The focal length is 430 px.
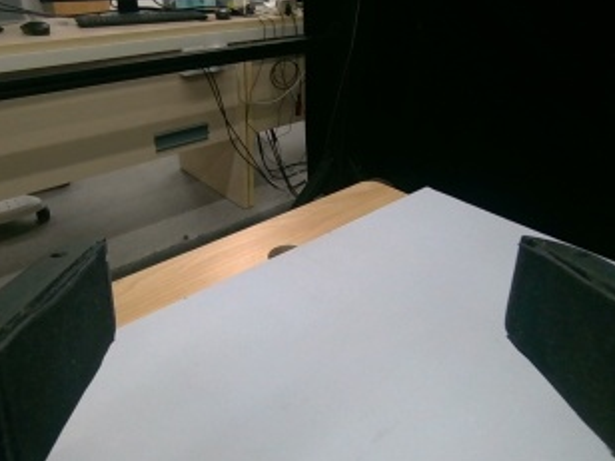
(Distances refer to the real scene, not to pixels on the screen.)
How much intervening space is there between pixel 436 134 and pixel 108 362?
1390mm

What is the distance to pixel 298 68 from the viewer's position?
1.696 m

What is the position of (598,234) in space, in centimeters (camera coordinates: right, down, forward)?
(75.6, 1.0, 121.3)

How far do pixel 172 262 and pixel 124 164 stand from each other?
1.050 m

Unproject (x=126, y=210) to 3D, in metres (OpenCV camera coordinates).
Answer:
(-0.774, -0.086, 1.781)

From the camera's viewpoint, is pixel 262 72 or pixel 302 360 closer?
pixel 302 360

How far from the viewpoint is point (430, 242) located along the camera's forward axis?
526 mm

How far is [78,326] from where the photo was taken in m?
0.075

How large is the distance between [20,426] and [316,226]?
53.0cm

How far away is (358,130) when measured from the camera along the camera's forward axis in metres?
1.564

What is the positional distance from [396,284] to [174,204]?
1553 mm

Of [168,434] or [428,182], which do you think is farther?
[428,182]

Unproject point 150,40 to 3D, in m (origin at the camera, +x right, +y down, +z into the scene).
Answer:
(-0.467, -0.565, 1.240)

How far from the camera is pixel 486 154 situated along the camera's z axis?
1.400m

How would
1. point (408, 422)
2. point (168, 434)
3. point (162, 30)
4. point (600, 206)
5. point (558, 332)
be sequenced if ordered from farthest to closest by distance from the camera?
point (162, 30), point (600, 206), point (408, 422), point (168, 434), point (558, 332)

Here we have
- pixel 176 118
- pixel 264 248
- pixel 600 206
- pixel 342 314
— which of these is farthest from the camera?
pixel 176 118

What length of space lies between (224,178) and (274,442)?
1.656m

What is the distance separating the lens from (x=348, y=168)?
1608 mm

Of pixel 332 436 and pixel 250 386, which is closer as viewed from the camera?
pixel 332 436

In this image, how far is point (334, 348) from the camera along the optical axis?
0.377 metres

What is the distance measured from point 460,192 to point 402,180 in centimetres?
24.3

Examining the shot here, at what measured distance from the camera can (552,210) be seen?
50.65 inches

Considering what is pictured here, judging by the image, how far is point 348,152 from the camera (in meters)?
1.581
